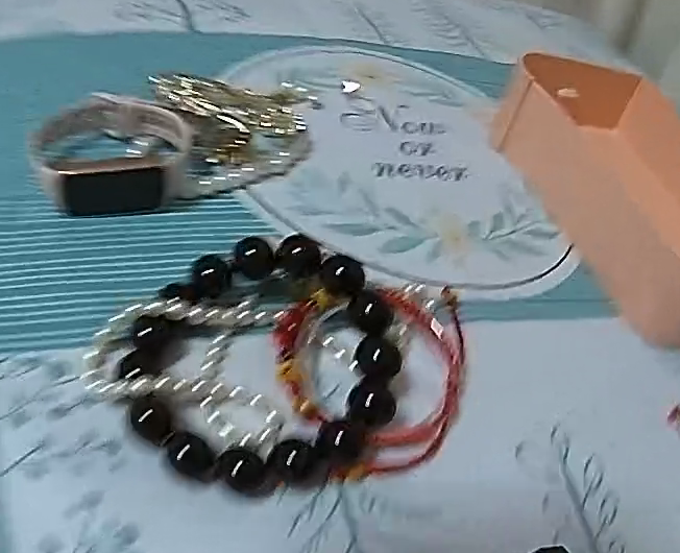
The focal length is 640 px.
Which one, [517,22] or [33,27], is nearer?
[33,27]

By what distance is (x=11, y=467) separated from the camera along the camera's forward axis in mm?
162

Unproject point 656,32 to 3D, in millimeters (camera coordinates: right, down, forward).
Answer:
(335, -261, 579)

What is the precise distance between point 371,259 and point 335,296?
37mm

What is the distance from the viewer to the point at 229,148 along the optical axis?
277mm

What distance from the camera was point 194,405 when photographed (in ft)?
0.634

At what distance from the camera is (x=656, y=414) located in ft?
0.809

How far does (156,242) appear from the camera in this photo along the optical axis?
0.237 m

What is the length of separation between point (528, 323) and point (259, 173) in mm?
130

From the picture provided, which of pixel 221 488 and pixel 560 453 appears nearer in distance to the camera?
pixel 221 488

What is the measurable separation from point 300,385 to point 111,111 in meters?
0.148

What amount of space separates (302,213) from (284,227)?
0.013 m

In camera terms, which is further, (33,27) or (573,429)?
(33,27)

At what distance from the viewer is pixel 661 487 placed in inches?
8.70

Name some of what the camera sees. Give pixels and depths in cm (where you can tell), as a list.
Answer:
- watch (112,159)
- white round panel (408,184): 30.4 cm

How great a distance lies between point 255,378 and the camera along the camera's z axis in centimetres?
20.6

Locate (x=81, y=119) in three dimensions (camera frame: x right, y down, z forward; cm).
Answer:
(-10.7, -7.0, 25.2)

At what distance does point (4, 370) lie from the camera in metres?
0.183
